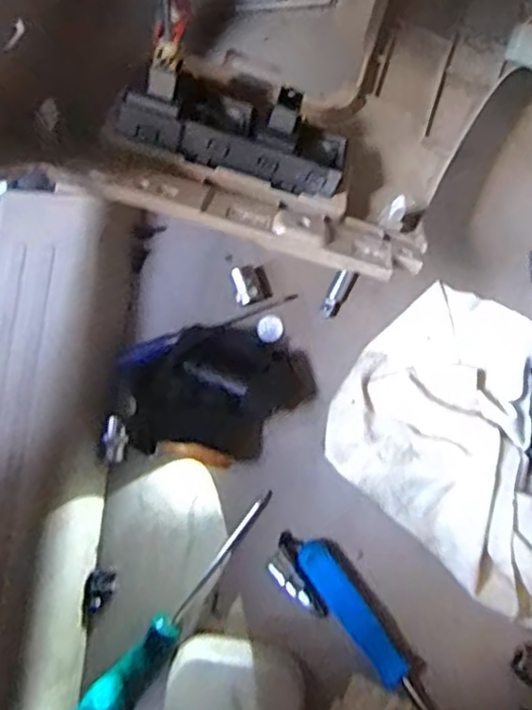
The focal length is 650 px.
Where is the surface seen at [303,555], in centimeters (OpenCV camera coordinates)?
(2.9, 12.5, 44.8)

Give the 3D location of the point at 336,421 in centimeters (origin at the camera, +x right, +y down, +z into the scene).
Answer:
(5.0, 4.0, 43.4)

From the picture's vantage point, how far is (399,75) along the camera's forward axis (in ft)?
1.20

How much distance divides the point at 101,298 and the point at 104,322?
0.65 inches

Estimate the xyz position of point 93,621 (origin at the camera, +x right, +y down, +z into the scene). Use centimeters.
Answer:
(-10.7, 16.9, 48.8)

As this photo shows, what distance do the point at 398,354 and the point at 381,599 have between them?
0.16 meters

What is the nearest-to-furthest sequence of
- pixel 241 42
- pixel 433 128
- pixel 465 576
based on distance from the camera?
pixel 433 128
pixel 465 576
pixel 241 42

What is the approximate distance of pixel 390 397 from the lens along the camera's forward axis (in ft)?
1.42

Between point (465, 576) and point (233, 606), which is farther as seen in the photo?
point (233, 606)

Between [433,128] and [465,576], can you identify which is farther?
[465,576]

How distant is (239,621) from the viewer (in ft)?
1.53

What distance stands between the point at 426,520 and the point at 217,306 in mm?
202

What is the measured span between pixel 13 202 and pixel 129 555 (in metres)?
0.25

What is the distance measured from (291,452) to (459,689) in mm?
183

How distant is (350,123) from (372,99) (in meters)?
0.02

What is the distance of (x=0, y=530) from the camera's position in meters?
0.46

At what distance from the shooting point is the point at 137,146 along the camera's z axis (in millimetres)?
327

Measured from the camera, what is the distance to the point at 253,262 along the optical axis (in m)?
0.47

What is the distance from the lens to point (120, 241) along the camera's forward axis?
47.8cm

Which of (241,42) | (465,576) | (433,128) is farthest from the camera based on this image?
(241,42)

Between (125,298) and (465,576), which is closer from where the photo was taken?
(465,576)

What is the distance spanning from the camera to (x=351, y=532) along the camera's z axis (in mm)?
459

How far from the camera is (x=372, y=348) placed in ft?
1.48
